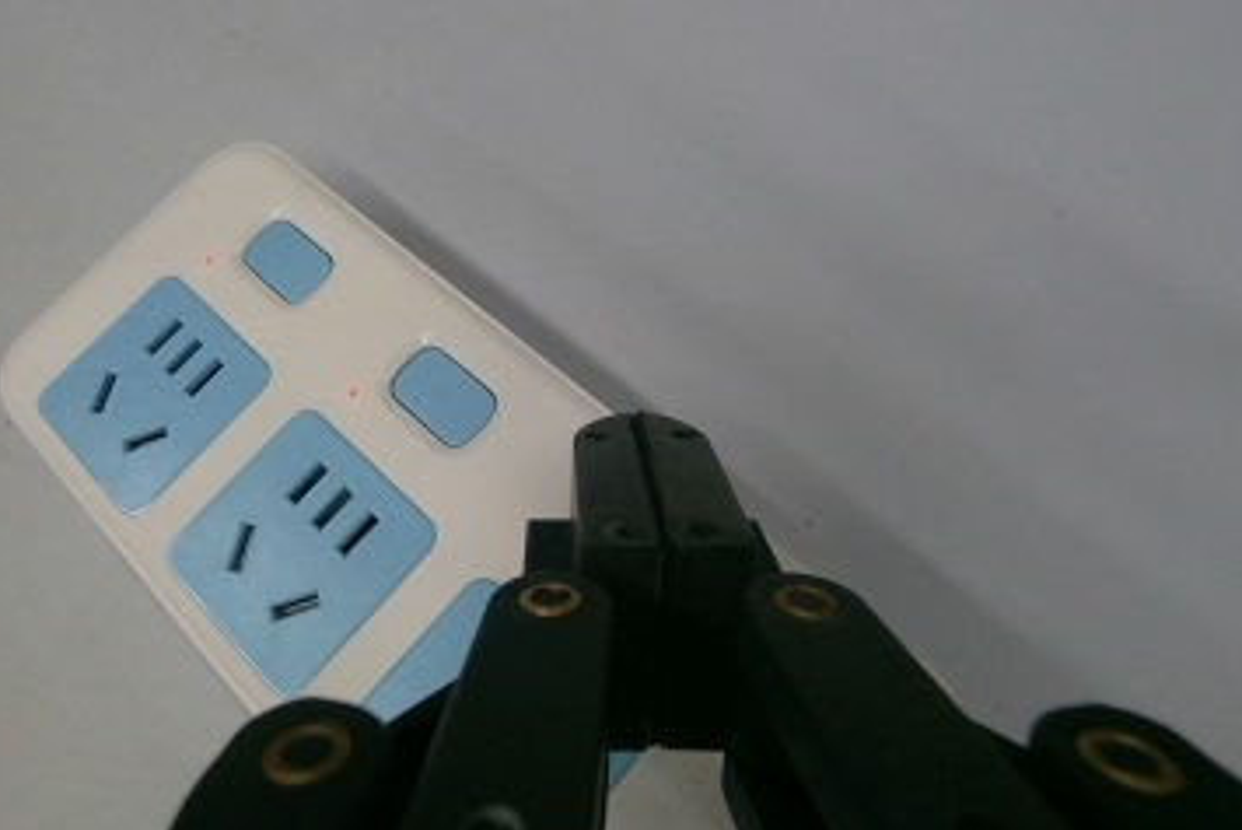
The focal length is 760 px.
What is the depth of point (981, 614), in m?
0.126
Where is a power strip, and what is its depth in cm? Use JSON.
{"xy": [218, 436], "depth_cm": 12.8}
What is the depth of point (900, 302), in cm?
14.5
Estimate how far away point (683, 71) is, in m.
0.171
